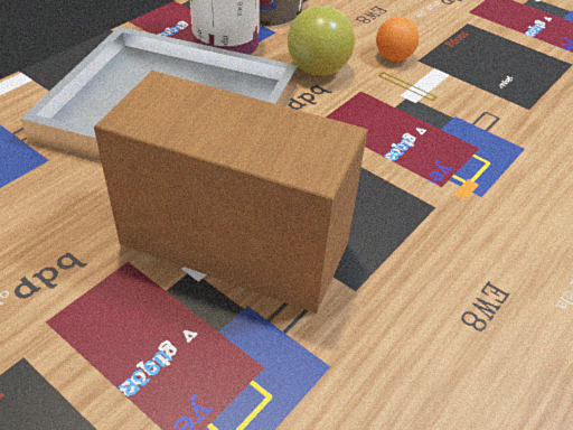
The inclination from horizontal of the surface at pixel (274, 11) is 87°.
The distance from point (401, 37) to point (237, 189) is 30.8 cm.
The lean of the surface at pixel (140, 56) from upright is 90°.
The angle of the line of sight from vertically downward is 44°.
